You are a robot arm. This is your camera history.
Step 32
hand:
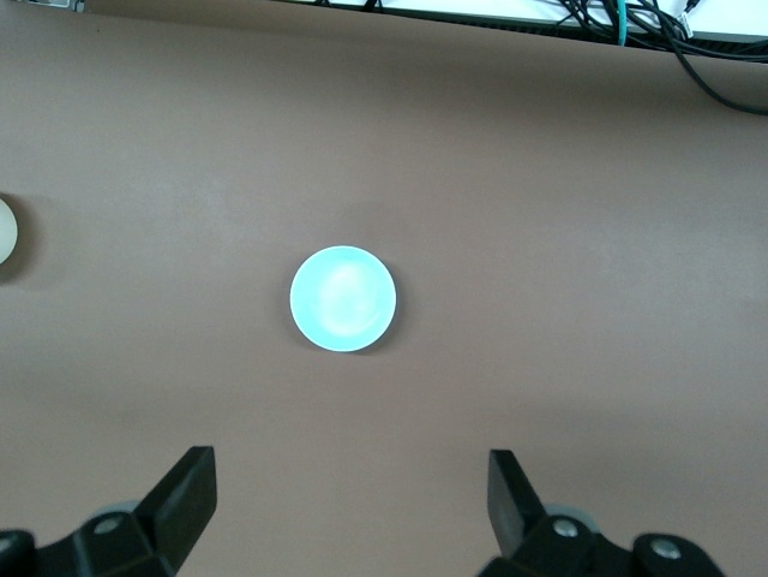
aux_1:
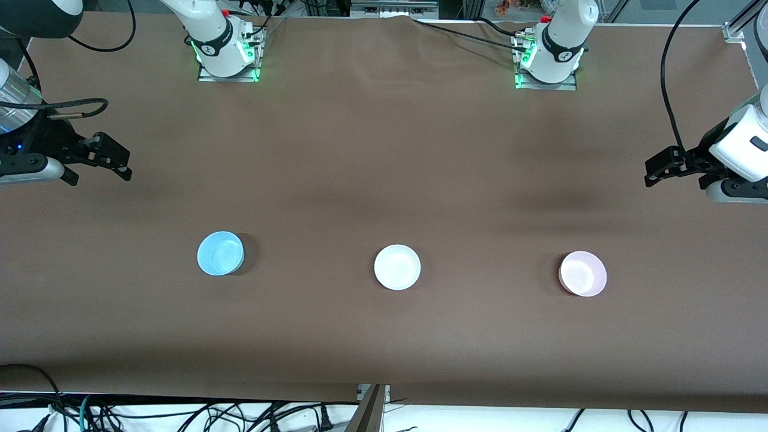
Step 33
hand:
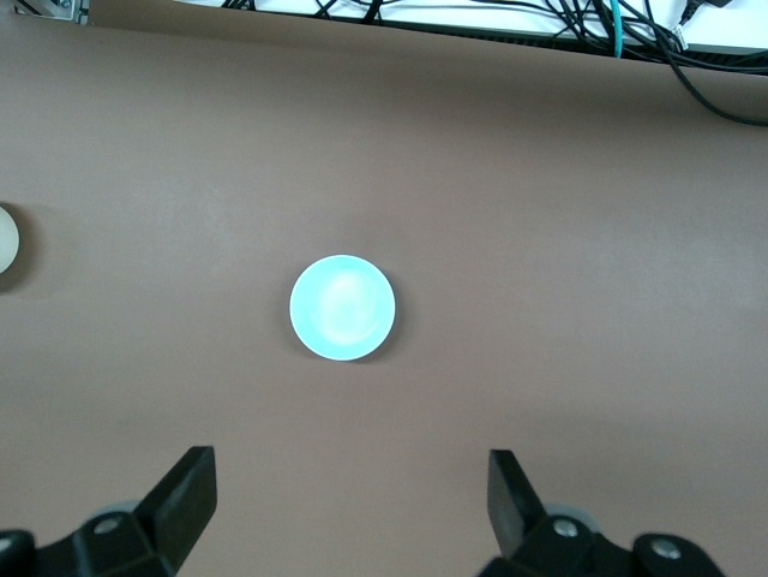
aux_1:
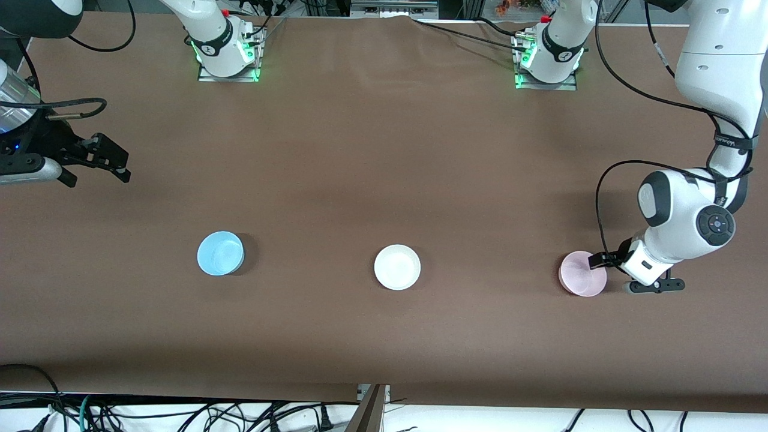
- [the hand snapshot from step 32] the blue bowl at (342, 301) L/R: left
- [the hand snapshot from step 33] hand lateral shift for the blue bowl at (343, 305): left 0.038 m
